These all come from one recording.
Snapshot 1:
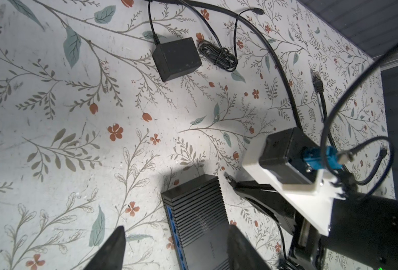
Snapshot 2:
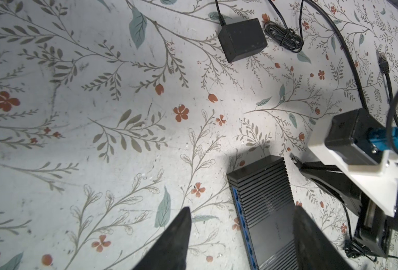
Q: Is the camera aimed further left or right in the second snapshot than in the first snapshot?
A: left
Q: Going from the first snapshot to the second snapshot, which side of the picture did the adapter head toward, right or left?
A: right
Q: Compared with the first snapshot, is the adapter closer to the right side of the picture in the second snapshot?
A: yes
